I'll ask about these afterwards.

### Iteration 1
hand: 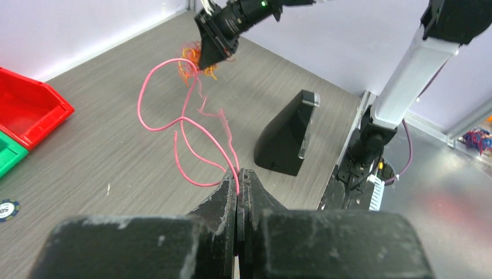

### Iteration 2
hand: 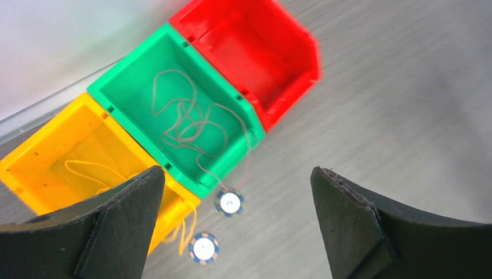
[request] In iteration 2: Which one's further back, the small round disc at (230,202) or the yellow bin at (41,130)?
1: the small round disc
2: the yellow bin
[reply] 1
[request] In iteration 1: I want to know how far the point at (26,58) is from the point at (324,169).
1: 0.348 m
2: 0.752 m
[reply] 2

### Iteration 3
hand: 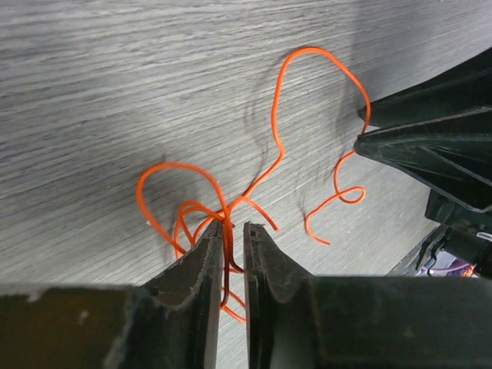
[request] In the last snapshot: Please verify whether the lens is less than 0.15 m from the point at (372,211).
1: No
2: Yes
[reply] 1
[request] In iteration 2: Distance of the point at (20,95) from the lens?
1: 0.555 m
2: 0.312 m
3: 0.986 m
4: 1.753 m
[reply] 2
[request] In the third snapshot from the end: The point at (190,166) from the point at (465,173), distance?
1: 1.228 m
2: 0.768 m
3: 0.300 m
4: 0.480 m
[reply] 2
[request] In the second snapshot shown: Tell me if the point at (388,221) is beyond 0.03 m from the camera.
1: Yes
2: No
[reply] 1
